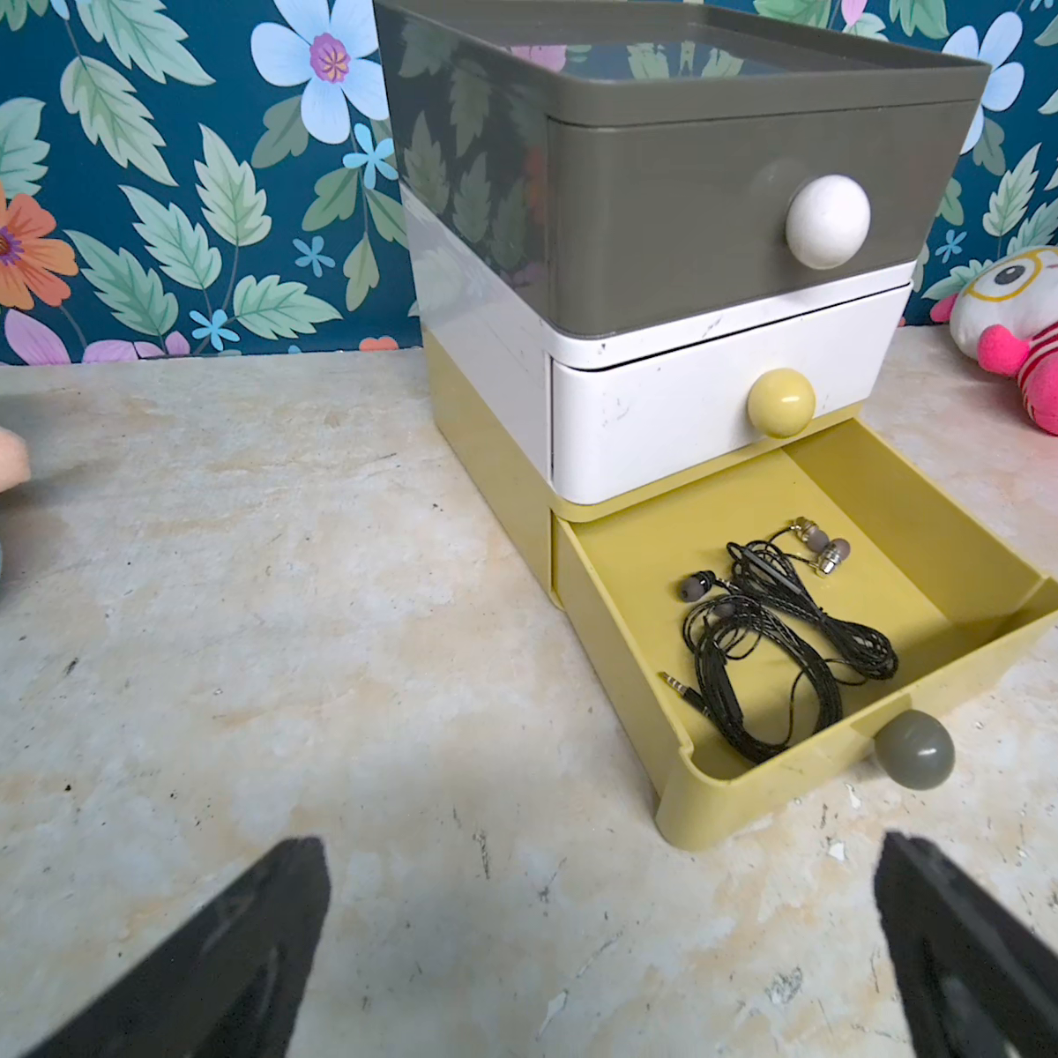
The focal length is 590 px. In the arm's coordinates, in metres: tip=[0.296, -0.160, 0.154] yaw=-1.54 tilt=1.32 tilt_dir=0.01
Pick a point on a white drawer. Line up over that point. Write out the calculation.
White drawer: pixel (650, 416)
Going straight down, the gripper lands at: (579, 1056)
Error right in the image ≈ 0.017 m
Error up in the image ≈ 0.174 m
Image right, in the arm's axes = (cos(yaw), sin(yaw)) = (cos(-1.54), sin(-1.54)) = (0.031, -1.000)
Image up, in the arm's axes = (-sin(yaw), cos(yaw)) = (1.000, 0.031)
Move = error right × image right + error up × image up = 0.017 × (0.031, -1.000) + 0.174 × (1.000, 0.031) = (0.175, -0.012) m
Target = tip + move = (0.296, -0.160) + (0.175, -0.012) = (0.471, -0.172) m
Length of the move = √(0.175² + (-0.012)²) = 0.175 m
Lined up already (within 0.02 m)? 0.175 ≥ 0.02, so no
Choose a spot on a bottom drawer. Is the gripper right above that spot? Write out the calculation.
Bottom drawer: pixel (932, 582)
Going straight down, the gripper lands at: (579, 1056)
Error right in the image ≈ 0.184 m
Error up in the image ≈ 0.187 m
Image right, in the arm's axes = (cos(yaw), sin(yaw)) = (cos(-1.54), sin(-1.54)) = (0.031, -1.000)
Image up, in the arm's axes = (-sin(yaw), cos(yaw)) = (1.000, 0.031)
Move = error right × image right + error up × image up = 0.184 × (0.031, -1.000) + 0.187 × (1.000, 0.031) = (0.193, -0.178) m
Target = tip + move = (0.296, -0.160) + (0.193, -0.178) = (0.489, -0.338) m
Length of the move = √(0.193² + (-0.178)²) = 0.263 m
Lined up (within 0.02 m)? 0.263 ≥ 0.02, so no
